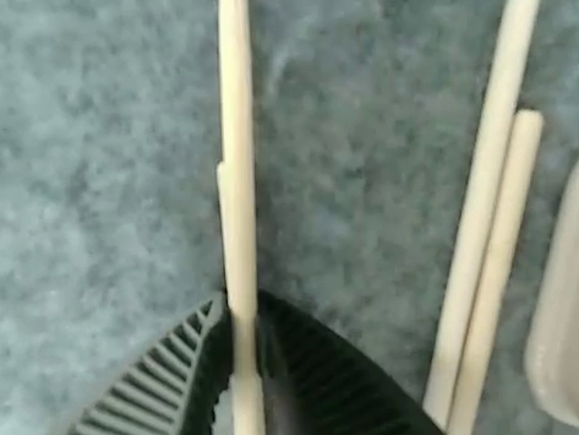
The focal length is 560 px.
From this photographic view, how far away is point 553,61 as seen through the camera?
0.12 metres

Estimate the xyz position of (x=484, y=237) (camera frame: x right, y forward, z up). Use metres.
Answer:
(0.046, 0.133, -0.005)

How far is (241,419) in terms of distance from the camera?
0.426ft

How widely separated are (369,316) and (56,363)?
0.08 meters

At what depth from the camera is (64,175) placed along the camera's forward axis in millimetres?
125

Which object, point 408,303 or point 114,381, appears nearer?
point 114,381

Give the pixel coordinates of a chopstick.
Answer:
(235, 129)

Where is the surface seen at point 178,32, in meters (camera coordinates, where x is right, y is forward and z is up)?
(-0.023, 0.118, 0.038)

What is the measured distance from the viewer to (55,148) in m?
0.12

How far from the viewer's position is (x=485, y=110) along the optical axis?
0.416ft

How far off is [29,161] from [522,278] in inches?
4.77

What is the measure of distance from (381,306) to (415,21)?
0.07m

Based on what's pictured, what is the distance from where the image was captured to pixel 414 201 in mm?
134

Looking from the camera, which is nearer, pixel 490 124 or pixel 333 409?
pixel 333 409

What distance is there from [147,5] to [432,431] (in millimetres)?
97

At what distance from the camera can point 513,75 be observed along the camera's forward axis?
122 millimetres

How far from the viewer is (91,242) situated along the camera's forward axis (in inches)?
5.12
